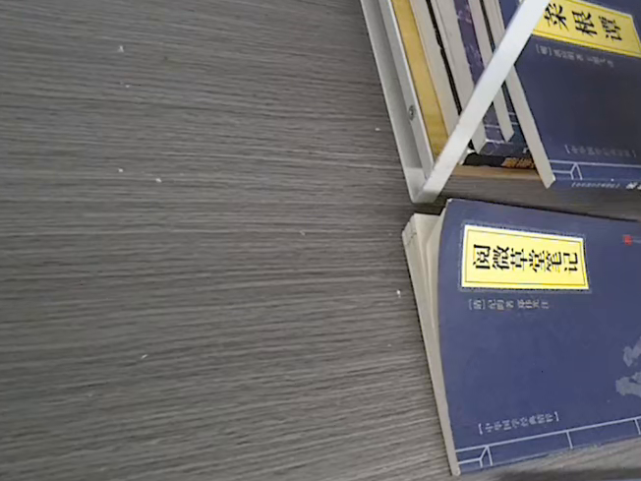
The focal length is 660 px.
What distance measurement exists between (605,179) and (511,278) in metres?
0.073

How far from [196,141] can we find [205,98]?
2.7 cm

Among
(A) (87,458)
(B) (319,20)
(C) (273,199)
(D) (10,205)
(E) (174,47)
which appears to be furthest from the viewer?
(B) (319,20)

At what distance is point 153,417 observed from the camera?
1.001 ft

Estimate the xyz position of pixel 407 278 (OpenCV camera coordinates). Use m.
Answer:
(0.048, 0.019, 0.366)

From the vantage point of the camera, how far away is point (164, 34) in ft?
1.330

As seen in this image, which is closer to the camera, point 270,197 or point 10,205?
point 10,205

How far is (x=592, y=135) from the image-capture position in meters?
0.337

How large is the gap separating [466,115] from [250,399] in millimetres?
157

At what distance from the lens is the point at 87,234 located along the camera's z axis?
0.340 meters

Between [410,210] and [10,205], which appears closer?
[10,205]

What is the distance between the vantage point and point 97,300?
0.325 metres

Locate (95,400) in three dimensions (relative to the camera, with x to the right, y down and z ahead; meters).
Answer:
(-0.080, 0.060, 0.305)

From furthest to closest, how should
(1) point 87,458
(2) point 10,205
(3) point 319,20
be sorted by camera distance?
(3) point 319,20, (2) point 10,205, (1) point 87,458

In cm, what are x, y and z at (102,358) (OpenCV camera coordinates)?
(-8.0, 4.6, 31.4)

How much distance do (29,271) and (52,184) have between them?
41mm

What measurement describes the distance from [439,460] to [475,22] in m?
0.219

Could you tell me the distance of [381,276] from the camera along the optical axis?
362 mm

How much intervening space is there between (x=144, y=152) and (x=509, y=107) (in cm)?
17.6

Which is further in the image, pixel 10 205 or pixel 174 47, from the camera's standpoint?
pixel 174 47

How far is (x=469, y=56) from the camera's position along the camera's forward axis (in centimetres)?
35.9

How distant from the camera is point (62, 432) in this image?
0.974 feet

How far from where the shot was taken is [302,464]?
306mm
